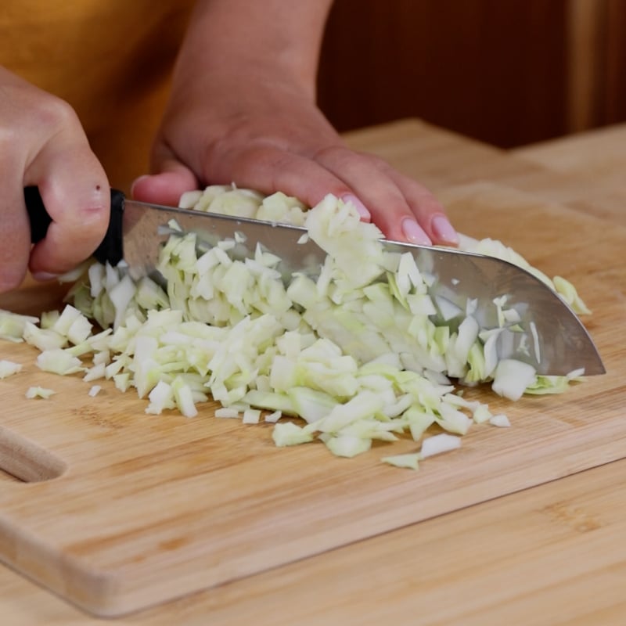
Q: I want to know how far the knife is from the camera. Answer in a sentence.
A: The picture puts the knife at a depth of 27.9 inches.
